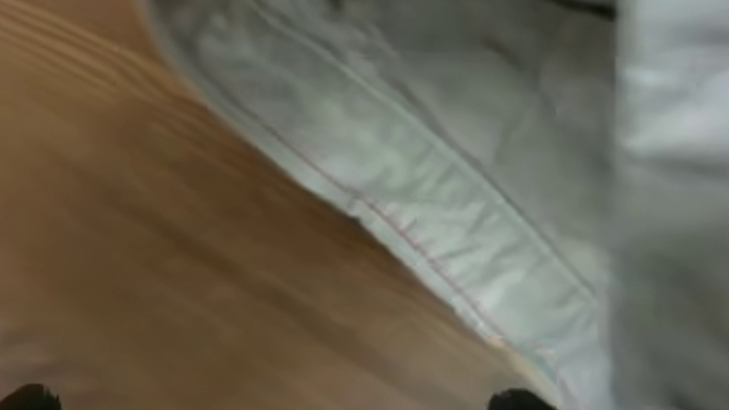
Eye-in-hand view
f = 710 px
the surface at x=208, y=336 z-depth: 32.3 cm
depth at the surface at x=190, y=173: 34.7 cm
depth margin the surface at x=105, y=219 over the surface at x=409, y=352: 6.3 cm
farther object (the surface at x=455, y=398 | the surface at x=70, y=240): The surface at x=70, y=240
the surface at x=409, y=352 to the surface at x=70, y=240 dist: 19.0 cm
camera range to the surface at x=208, y=404: 31.6 cm
